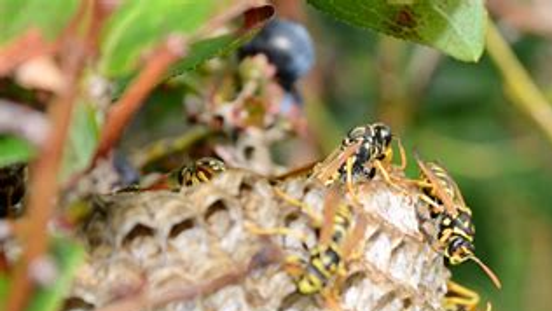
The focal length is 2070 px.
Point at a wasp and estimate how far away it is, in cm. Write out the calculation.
Location: (449, 217)
Edges: (418, 158), (498, 287)
Span in pixels = sqrt((498 - 418)^2 + (287 - 158)^2) = 152 px
Actual span ≈ 2.0 cm
Distance from the camera = focal length * actual span / span in pixels = 2070 * 2.0 / 152 = 27.2 cm
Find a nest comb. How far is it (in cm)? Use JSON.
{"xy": [250, 306], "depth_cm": 24.8}
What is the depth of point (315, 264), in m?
0.25
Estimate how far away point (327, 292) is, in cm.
24.9
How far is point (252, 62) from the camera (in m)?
0.30
